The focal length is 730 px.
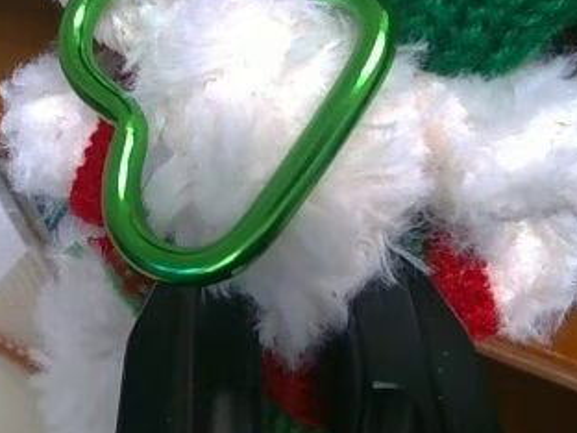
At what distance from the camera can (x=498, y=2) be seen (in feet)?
0.28

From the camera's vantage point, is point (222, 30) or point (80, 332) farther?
point (80, 332)

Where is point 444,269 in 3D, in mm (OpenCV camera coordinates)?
(19, 6, 93)

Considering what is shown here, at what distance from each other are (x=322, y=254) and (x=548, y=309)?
0.137ft

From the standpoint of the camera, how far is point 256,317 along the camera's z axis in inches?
3.23

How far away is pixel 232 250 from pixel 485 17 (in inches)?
1.53

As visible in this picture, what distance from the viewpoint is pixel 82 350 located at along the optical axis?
4.61 inches

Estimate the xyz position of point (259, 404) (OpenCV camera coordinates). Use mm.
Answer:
(-3, 20, 79)

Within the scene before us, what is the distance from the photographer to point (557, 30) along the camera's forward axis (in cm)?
8.5

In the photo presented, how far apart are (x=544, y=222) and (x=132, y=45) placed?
0.06m

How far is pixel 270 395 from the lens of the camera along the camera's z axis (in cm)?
8.7

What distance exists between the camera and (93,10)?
91 mm

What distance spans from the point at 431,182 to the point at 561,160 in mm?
16

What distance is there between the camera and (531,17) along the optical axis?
84 mm

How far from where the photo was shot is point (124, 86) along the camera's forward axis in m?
0.09

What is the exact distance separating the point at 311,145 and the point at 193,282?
0.064 ft

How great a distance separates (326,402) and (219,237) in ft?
0.07

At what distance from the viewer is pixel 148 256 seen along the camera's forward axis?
7.9 centimetres

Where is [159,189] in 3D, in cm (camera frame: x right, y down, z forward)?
(-1.5, -0.3, 8.6)

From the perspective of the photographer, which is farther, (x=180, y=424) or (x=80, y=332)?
(x=80, y=332)
